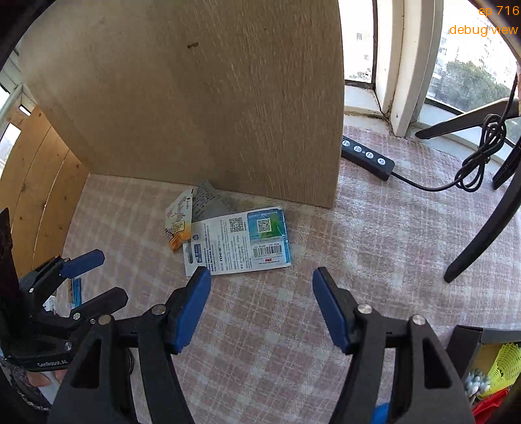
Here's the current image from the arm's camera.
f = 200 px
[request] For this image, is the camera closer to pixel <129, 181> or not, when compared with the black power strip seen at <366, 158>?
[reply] nope
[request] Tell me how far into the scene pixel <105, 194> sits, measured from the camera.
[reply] 0.300 meters
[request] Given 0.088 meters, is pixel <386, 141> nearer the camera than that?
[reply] nope
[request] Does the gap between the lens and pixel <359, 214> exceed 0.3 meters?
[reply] nope
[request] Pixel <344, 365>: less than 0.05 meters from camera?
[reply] nope
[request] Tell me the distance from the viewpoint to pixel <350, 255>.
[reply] 0.158 meters
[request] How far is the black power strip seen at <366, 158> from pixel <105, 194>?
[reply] 0.423 meters
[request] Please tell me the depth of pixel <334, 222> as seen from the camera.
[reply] 0.172 meters
